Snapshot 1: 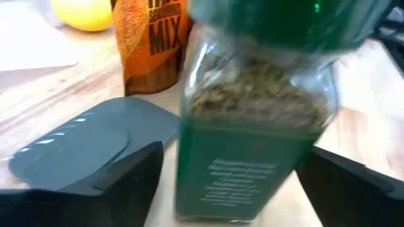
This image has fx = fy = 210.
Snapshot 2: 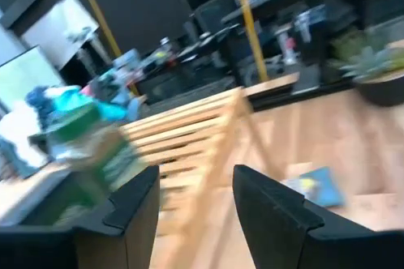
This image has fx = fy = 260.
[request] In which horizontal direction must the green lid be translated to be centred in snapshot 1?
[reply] left
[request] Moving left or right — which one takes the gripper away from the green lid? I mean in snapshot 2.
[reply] right
